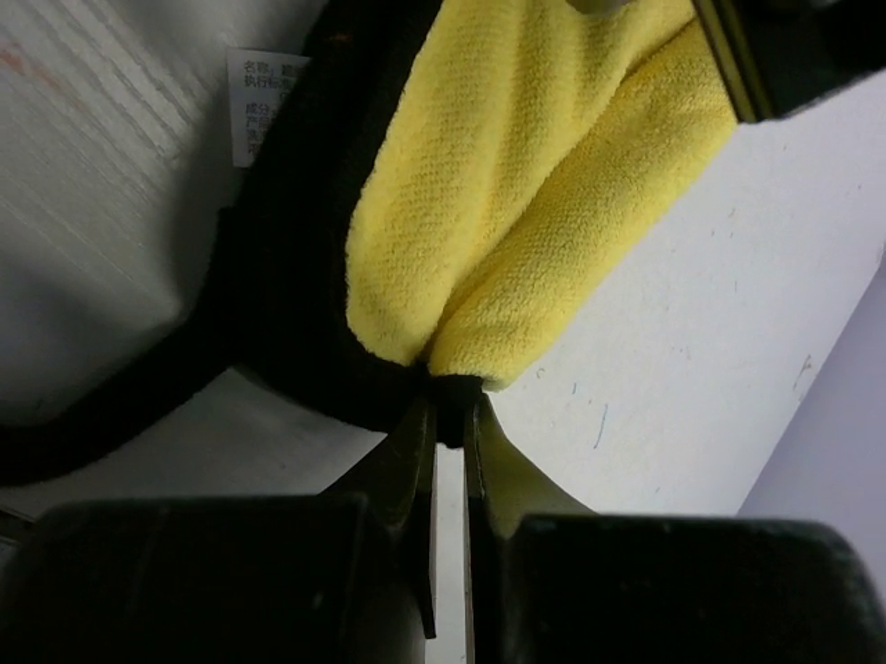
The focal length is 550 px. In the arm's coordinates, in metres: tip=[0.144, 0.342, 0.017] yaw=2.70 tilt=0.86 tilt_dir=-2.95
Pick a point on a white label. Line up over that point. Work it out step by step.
White label: at (263, 76)
Going straight down, the gripper lands at: (417, 388)
Error right in the image ≈ -0.038 m
Error up in the image ≈ 0.080 m
Image right, in the arm's axes = (cos(yaw), sin(yaw)) = (cos(2.70), sin(2.70)) = (-0.904, 0.427)
Image up, in the arm's axes = (-sin(yaw), cos(yaw)) = (-0.427, -0.904)
Move = error right × image right + error up × image up = -0.038 × (-0.904, 0.427) + 0.080 × (-0.427, -0.904) = (0.000, -0.089) m
Goal = tip + move = (0.144, 0.342) + (0.000, -0.089) = (0.144, 0.253) m
Distance to move = √(0.000² + (-0.089)²) = 0.089 m
Already lined up (within 0.02 m)? 0.089 ≥ 0.02, so no
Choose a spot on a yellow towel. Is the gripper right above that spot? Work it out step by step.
Yellow towel: at (551, 125)
Going straight down, the gripper lands at: (417, 388)
Error right in the image ≈ 0.024 m
Error up in the image ≈ 0.071 m
Image right, in the arm's axes = (cos(yaw), sin(yaw)) = (cos(2.70), sin(2.70)) = (-0.904, 0.427)
Image up, in the arm's axes = (-sin(yaw), cos(yaw)) = (-0.427, -0.904)
Move = error right × image right + error up × image up = 0.024 × (-0.904, 0.427) + 0.071 × (-0.427, -0.904) = (-0.052, -0.054) m
Goal = tip + move = (0.144, 0.342) + (-0.052, -0.054) = (0.092, 0.288) m
Distance to move = √((-0.052)² + (-0.054)²) = 0.075 m
Lined up (within 0.02 m)? 0.075 ≥ 0.02, so no
